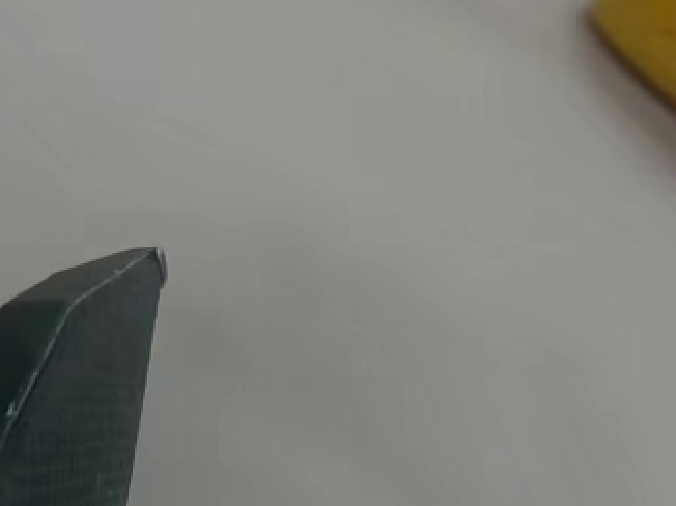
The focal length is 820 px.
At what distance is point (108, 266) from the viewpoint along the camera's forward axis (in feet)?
0.295

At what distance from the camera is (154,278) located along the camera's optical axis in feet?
0.326

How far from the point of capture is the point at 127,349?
0.294 ft

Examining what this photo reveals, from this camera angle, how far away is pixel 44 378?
0.067m

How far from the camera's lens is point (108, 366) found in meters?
0.083

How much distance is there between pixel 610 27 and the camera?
0.832ft

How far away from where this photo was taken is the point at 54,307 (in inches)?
2.89

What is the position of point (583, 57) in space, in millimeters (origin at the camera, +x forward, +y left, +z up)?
(250, -76, 61)

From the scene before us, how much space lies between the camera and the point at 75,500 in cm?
7.2

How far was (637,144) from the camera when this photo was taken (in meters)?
0.232
